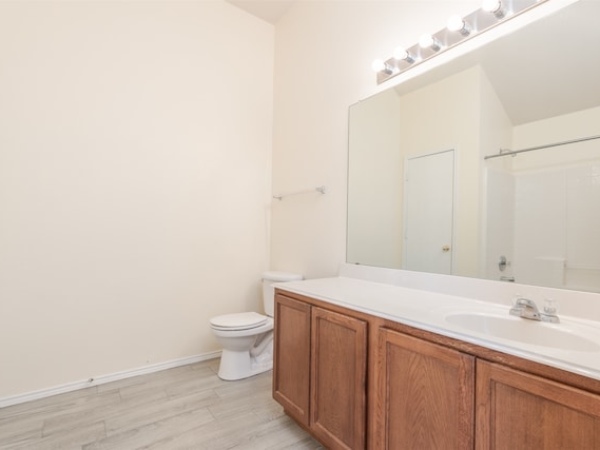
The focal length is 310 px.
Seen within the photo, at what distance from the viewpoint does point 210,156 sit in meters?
2.67

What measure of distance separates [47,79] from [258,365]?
2.44 metres

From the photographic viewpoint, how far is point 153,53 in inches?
94.7

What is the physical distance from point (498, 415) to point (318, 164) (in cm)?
188

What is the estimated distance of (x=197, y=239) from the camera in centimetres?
260

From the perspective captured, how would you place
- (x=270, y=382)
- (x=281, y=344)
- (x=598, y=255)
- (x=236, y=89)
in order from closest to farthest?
(x=598, y=255) → (x=281, y=344) → (x=270, y=382) → (x=236, y=89)

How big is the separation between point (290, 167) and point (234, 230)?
75 centimetres

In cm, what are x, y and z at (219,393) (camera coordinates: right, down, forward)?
(-53, 112, 208)

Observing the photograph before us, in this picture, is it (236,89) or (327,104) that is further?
(236,89)

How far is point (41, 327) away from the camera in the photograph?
2031 mm

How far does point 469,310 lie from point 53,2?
301 cm

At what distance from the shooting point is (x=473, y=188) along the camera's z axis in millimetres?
1457

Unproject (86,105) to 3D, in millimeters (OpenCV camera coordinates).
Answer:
(-1453, -815, 2163)

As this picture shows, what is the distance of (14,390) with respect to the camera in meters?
1.96

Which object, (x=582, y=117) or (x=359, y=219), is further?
(x=359, y=219)

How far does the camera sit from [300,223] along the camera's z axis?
2.59 metres

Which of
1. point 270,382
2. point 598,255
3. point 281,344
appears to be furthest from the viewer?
point 270,382

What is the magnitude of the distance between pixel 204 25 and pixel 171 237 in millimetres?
1782

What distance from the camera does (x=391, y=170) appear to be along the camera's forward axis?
185cm

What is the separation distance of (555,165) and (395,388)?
1.05 m

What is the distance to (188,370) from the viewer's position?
2435mm

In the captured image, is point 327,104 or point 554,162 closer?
point 554,162

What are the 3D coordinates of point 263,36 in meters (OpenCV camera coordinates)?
(-0.35, -1.79, 2.96)
